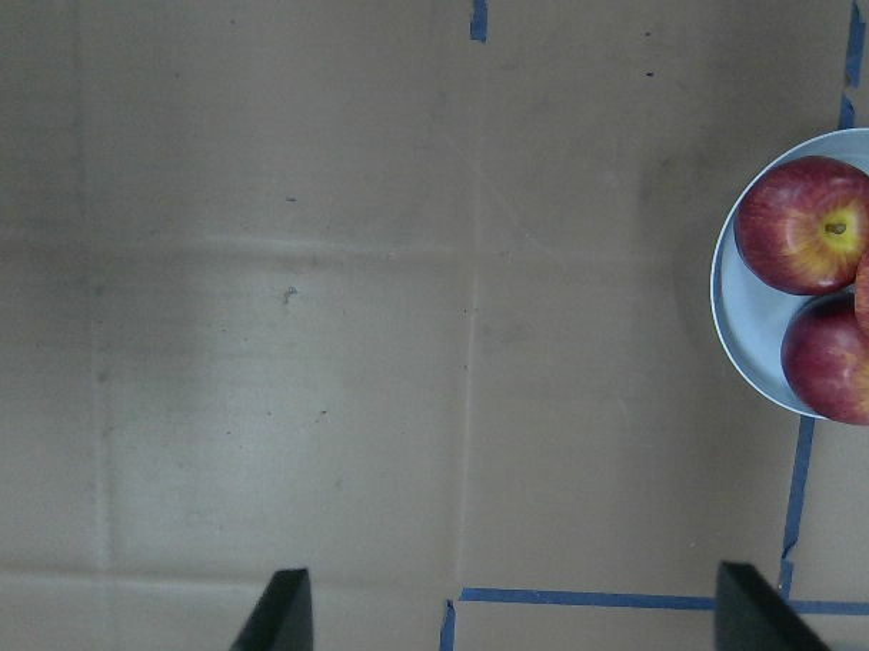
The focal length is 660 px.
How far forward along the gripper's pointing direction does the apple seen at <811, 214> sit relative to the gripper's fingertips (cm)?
20.8
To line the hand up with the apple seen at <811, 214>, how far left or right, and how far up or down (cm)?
right by 17.7, then up by 10.9
